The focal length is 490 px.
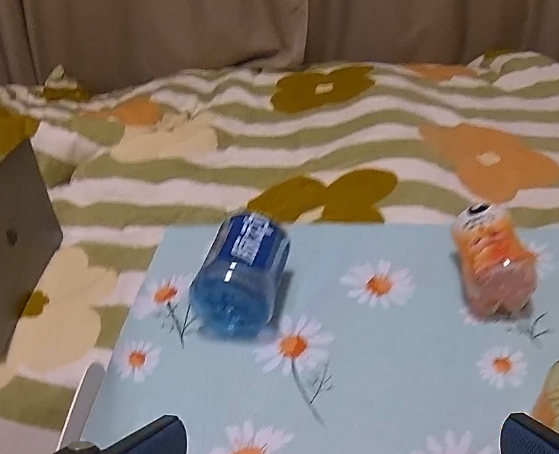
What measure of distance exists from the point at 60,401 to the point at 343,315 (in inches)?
17.39

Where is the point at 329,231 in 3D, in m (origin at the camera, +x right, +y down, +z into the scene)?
(0.049, 0.005, 0.483)

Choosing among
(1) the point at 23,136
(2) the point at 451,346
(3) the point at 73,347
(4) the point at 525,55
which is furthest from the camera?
(4) the point at 525,55

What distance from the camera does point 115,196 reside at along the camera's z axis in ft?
3.071

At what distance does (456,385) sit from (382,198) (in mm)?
491

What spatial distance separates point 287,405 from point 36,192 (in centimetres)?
64.6

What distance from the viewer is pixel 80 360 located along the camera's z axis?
2.042 feet

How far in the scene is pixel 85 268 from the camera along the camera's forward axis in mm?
774

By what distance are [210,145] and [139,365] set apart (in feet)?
2.405

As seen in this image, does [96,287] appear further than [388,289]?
Yes

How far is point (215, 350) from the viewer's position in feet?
1.229

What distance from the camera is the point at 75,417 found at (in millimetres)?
294

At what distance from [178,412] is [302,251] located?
19.5 cm

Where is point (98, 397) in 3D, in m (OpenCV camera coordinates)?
(-0.137, 0.120, 0.330)

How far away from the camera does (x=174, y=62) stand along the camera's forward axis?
147.0 cm

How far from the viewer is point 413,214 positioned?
74.2 cm

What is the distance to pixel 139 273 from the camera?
744 millimetres

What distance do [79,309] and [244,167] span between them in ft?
1.431

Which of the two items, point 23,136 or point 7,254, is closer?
point 7,254

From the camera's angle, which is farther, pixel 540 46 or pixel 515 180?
pixel 540 46

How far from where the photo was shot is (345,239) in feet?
1.544

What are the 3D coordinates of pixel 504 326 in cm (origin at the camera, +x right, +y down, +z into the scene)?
(18.4, 7.8, 36.4)

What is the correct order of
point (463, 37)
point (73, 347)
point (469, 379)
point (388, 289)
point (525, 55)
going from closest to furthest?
point (469, 379) → point (388, 289) → point (73, 347) → point (525, 55) → point (463, 37)
